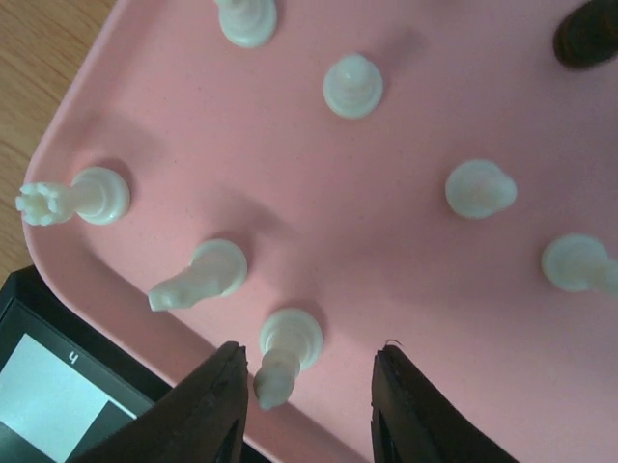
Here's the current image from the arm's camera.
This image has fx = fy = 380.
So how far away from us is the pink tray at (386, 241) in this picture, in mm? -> 111mm.
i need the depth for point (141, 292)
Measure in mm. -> 123mm.
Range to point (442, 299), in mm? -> 112mm.
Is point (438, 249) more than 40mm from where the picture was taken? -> Yes.
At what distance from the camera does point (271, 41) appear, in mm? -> 105mm.
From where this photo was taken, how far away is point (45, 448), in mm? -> 121mm.
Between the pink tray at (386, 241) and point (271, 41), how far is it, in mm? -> 65mm.
